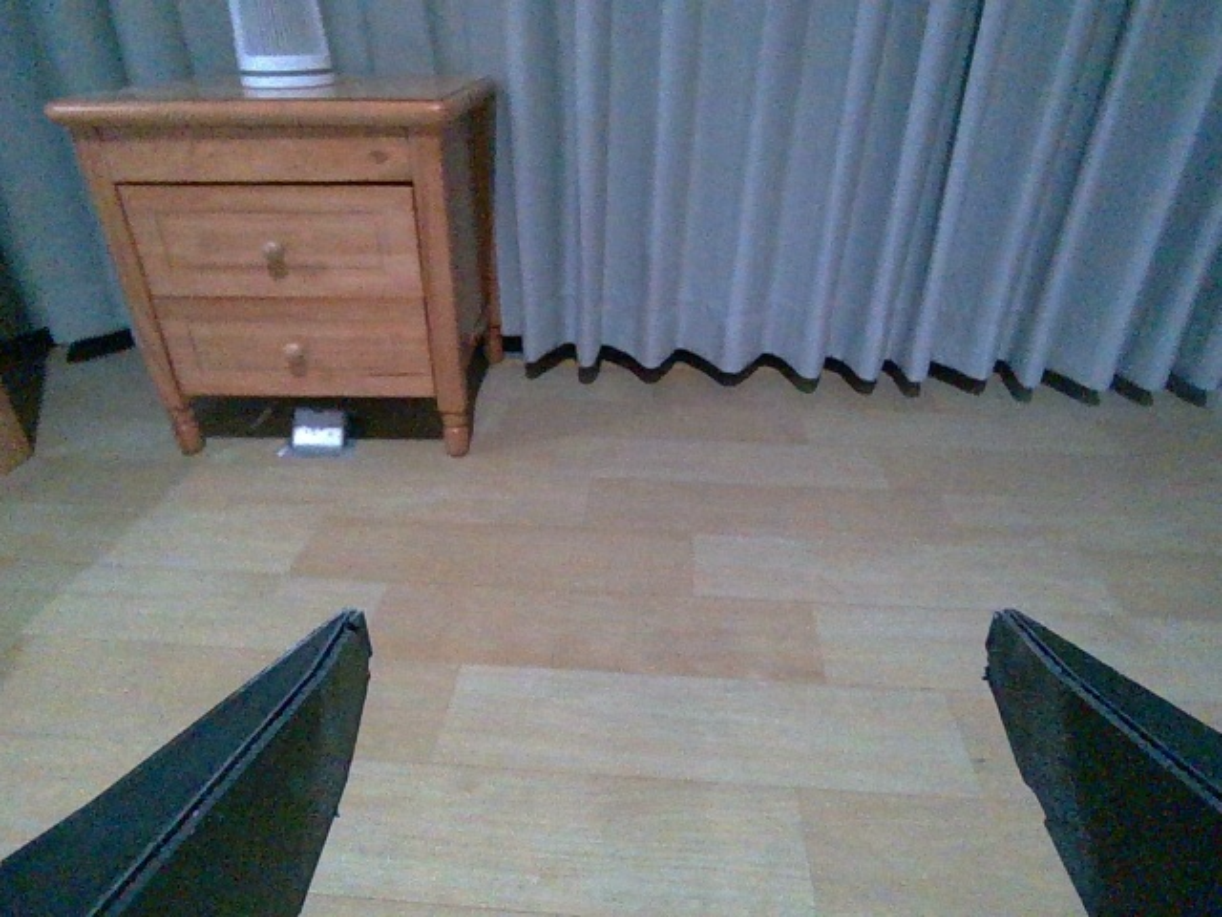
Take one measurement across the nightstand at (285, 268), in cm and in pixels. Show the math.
Physical span ≈ 52.2 cm
Opposite edges: (117, 271), (493, 266)
Span in pixels = √((493 − 117)² + (271 − 266)²) = 376 px
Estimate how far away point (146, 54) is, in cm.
107.6
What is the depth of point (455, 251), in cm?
100.8
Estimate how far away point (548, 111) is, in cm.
111.5
